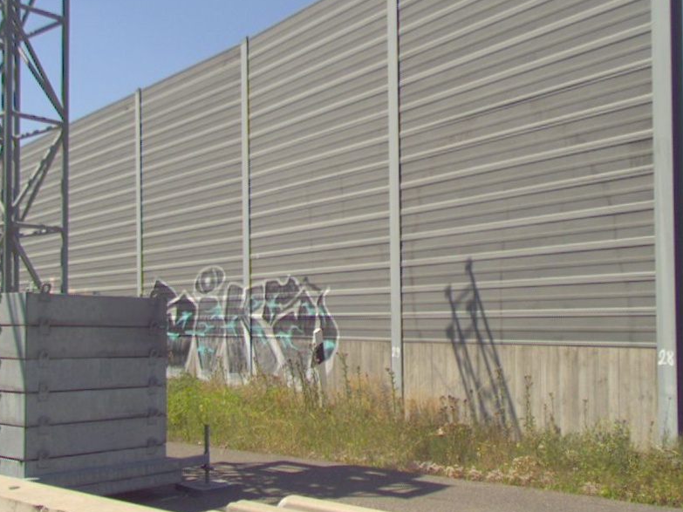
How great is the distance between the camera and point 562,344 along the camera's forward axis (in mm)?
9260

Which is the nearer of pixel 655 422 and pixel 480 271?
pixel 655 422

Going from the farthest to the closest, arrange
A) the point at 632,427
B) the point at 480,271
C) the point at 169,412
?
the point at 480,271 > the point at 632,427 > the point at 169,412

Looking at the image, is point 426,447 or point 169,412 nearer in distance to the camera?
point 169,412

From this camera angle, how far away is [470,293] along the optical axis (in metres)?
10.4

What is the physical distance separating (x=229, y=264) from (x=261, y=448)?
19.6ft

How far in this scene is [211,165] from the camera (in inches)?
620

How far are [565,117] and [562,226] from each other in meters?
1.10

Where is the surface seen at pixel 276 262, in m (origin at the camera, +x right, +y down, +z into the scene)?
(-1.05, 0.11, 14.02)

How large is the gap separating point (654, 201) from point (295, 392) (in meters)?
5.16

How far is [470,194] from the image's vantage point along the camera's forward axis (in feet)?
34.3

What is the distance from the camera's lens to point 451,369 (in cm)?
1060

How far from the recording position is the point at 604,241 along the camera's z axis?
8.84 m

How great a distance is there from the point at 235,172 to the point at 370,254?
13.6 feet

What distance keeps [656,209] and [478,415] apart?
2774mm

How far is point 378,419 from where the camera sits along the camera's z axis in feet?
33.1

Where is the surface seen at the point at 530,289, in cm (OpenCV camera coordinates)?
(206, 36, 963)

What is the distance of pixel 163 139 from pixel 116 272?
10.7 feet

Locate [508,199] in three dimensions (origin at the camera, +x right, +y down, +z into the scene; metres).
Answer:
(1.87, -0.61, 9.91)

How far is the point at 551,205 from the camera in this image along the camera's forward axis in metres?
9.44

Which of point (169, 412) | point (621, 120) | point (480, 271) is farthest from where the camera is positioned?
point (480, 271)

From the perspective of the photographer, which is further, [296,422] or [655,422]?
[296,422]

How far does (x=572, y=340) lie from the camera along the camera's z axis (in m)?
9.14
